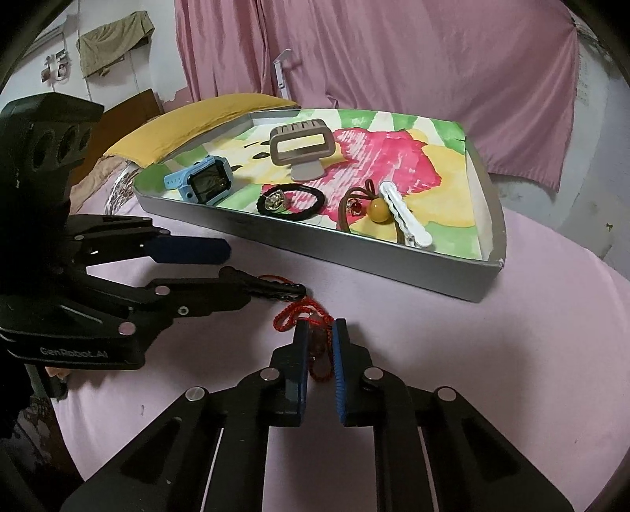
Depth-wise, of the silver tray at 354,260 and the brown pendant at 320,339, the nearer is the brown pendant.
